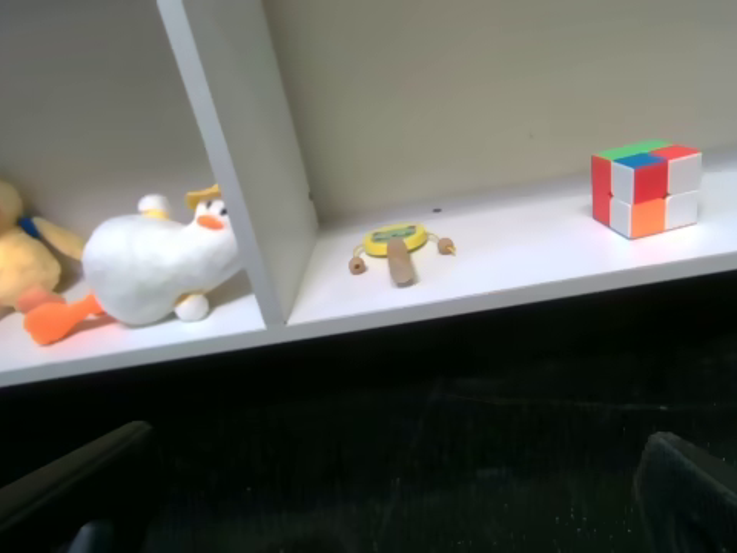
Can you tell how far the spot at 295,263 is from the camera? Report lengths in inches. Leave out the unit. 14.8
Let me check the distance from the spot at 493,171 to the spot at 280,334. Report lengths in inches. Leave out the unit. 10.1
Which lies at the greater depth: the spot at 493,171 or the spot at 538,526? spot at 493,171
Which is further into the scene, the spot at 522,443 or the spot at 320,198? spot at 320,198
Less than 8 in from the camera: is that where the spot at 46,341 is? no
